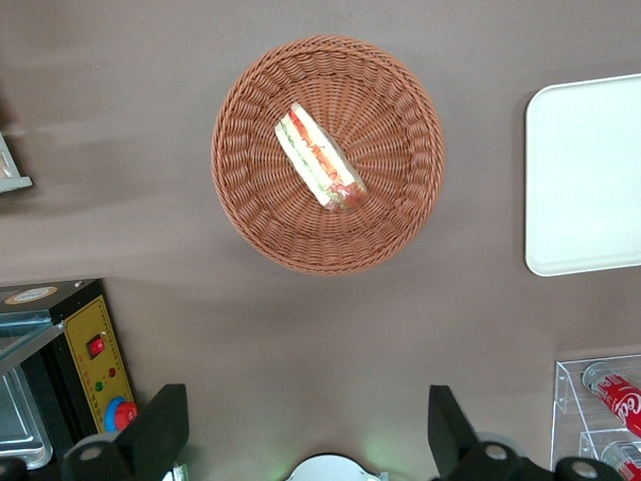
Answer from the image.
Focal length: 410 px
- Relative move from jaws to the round reddish-brown basket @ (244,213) in m?
- left 0.116 m, then up 0.049 m, then forward 0.401 m
- How distant is the sandwich from the gripper fingertips in m?
- ~0.349 m
